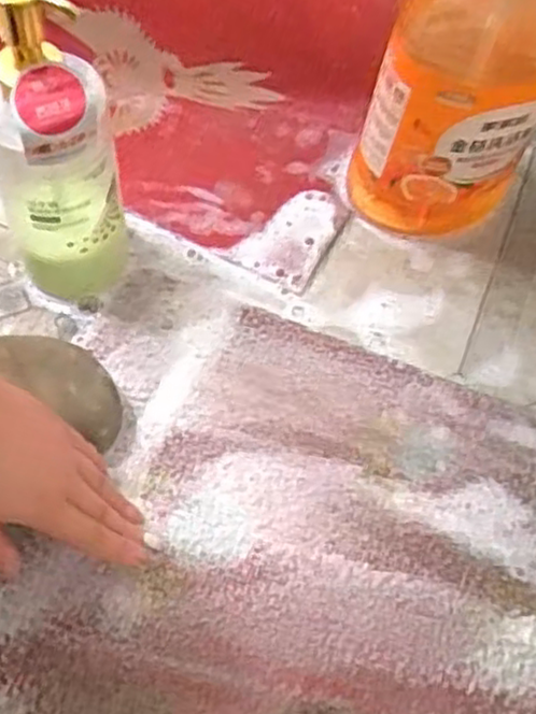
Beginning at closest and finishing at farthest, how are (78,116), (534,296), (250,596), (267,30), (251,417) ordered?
(78,116), (250,596), (251,417), (534,296), (267,30)

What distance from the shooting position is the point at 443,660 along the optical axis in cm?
44.3

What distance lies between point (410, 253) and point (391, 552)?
22.3cm

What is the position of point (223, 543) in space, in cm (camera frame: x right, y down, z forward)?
(-2.7, 11.3, 46.4)

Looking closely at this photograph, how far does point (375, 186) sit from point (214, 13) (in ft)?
0.731

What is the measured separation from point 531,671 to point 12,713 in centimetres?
29.1

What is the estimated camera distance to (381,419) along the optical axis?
0.511m

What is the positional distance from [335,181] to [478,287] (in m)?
0.129

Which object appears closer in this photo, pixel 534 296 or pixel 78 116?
pixel 78 116

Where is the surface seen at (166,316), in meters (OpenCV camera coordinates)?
(-0.070, -0.027, 0.534)

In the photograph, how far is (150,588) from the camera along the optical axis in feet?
1.466

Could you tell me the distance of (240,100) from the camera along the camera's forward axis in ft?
2.063

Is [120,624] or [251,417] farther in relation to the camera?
[251,417]

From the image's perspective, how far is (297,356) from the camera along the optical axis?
20.85 inches

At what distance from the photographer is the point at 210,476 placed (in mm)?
483

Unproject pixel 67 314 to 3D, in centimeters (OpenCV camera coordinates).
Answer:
(-13.6, -2.8, 52.9)

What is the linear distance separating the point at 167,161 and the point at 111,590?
0.334 metres

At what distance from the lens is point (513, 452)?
0.508 meters

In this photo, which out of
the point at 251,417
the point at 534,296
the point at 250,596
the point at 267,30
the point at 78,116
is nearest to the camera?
the point at 78,116

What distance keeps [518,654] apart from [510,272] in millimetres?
270

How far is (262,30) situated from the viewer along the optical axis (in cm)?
66.5

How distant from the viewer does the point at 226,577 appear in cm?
45.4

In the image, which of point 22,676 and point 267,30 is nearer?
point 22,676
